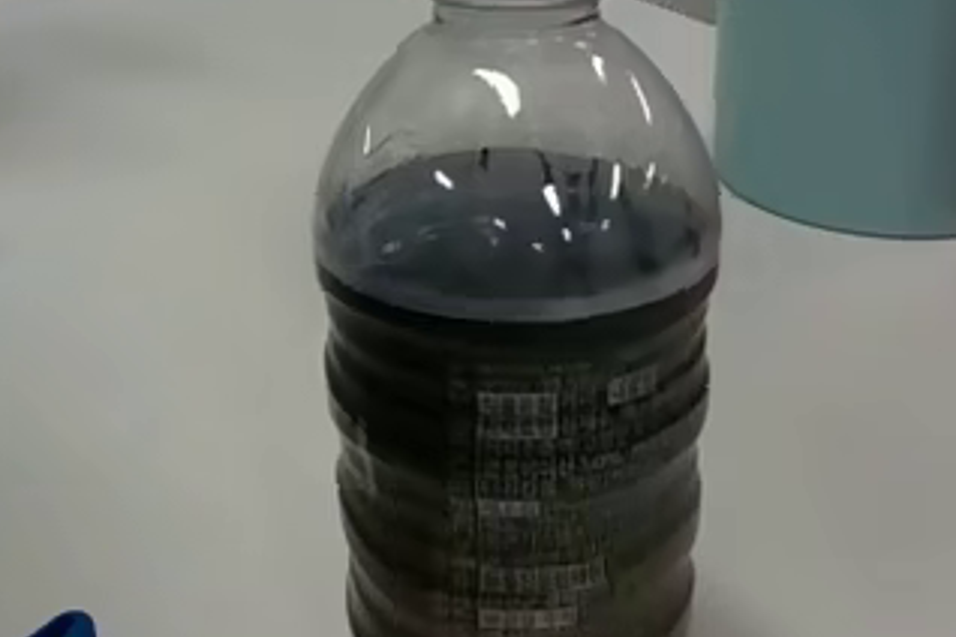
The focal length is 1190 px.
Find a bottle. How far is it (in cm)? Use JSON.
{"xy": [518, 253], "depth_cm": 17.3}
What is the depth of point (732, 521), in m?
0.321
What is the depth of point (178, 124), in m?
0.597
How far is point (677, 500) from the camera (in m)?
0.208
